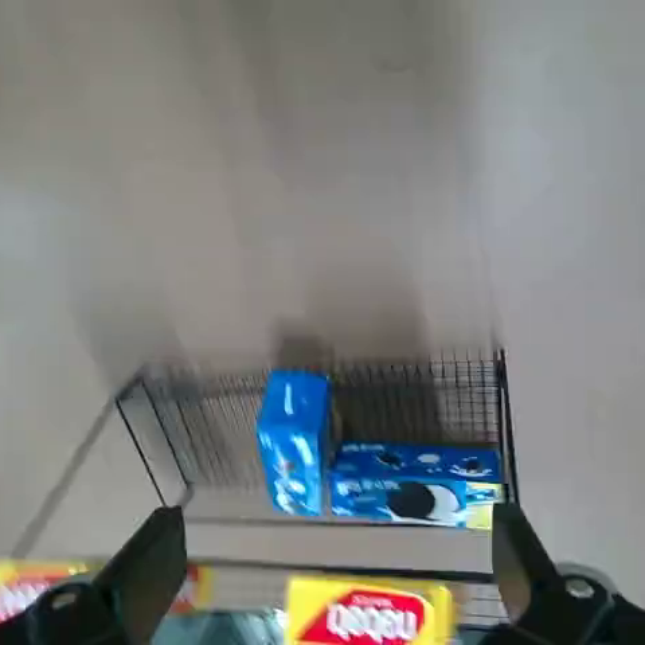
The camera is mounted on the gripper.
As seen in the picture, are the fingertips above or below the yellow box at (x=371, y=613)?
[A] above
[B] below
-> A
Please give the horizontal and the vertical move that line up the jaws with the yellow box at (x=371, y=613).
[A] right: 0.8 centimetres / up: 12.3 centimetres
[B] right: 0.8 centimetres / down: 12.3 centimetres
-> B
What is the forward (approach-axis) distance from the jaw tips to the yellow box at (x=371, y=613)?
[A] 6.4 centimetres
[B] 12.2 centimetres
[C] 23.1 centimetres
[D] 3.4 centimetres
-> B
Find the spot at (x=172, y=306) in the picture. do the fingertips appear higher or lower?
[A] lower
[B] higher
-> A
